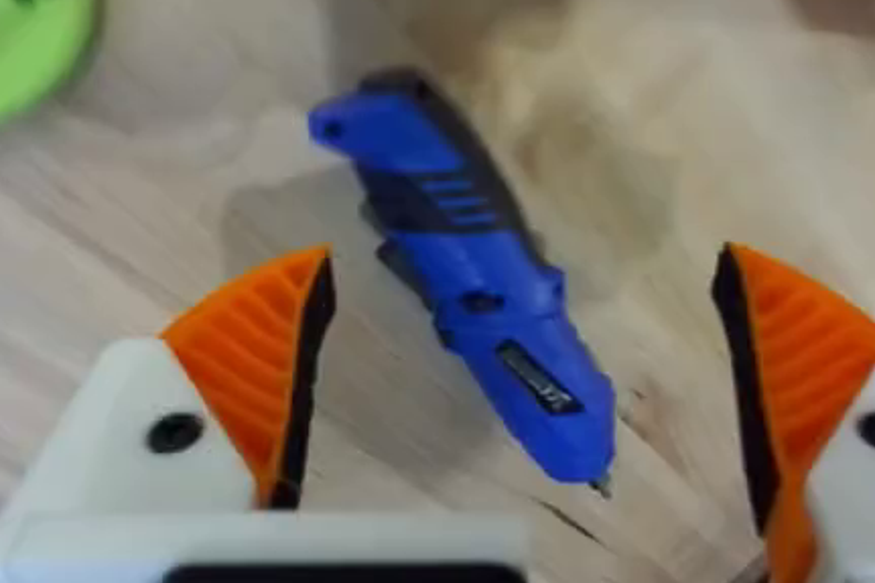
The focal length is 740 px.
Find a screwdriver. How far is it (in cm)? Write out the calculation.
Position in the image: (465, 313)
Endpoints: (433, 317), (535, 251)
Apparent span = √((535 − 433)² + (317 − 251)²) = 121 px
Real span ≈ 4.7 cm
Distance from the camera = focal length × real span ÷ apparent span = 740 × 4.7 ÷ 121 = 28.7 cm
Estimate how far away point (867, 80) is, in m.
0.35
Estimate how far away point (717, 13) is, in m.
0.31
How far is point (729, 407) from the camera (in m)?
0.40
